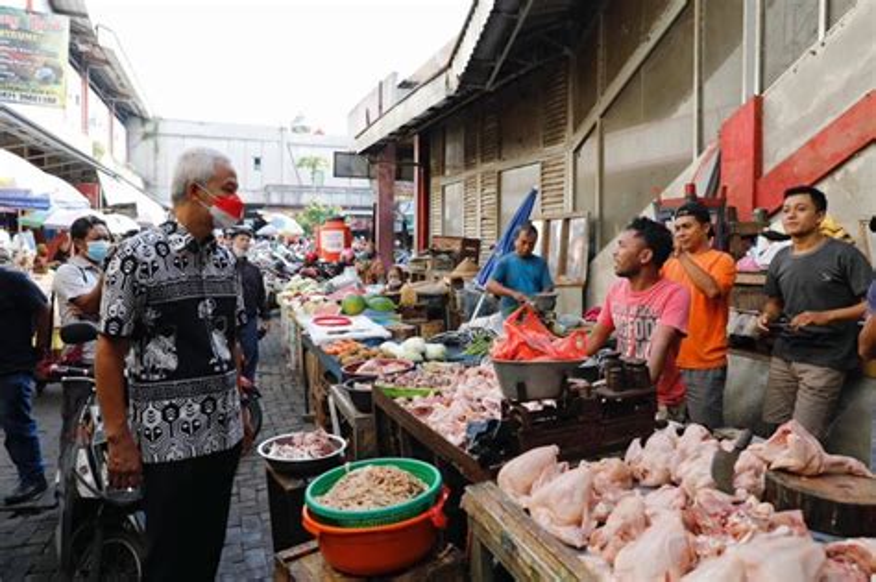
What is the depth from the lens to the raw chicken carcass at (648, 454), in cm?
228.3
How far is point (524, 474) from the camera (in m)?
2.205
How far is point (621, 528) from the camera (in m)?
1.812
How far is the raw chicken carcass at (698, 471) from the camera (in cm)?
214.3
